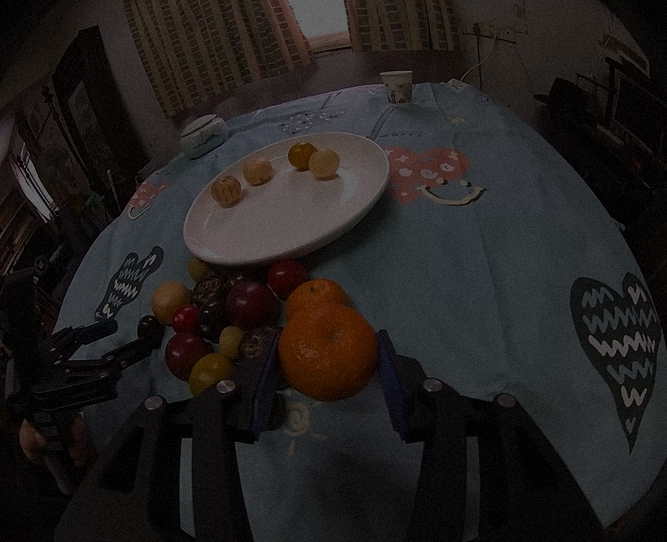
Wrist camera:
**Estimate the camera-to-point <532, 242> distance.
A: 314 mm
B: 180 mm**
B

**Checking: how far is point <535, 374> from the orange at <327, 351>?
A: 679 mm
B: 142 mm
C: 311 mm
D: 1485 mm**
B

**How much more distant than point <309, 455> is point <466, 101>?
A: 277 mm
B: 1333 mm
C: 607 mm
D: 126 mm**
A

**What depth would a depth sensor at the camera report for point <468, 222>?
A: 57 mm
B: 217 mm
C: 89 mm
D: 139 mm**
B

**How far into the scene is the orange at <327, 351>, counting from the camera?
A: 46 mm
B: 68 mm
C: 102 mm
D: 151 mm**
C

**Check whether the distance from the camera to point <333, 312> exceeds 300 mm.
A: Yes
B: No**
B

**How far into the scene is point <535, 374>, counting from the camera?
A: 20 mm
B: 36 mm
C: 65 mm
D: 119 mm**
D

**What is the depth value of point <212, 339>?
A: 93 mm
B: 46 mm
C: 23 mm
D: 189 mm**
D

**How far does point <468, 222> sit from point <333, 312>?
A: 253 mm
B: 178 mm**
B

